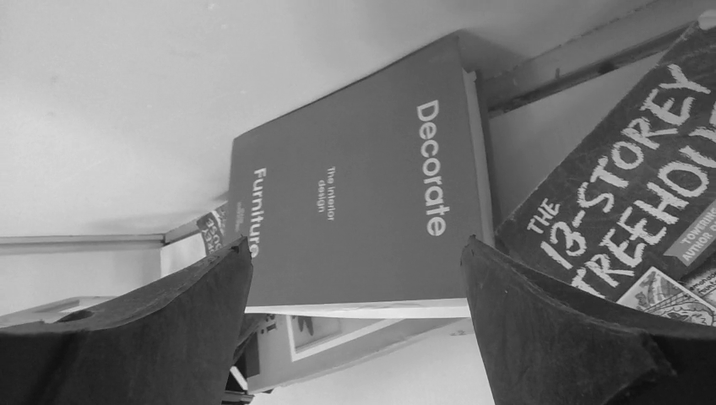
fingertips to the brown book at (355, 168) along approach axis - 0.09m
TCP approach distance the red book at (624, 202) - 0.02m
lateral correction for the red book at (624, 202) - Right
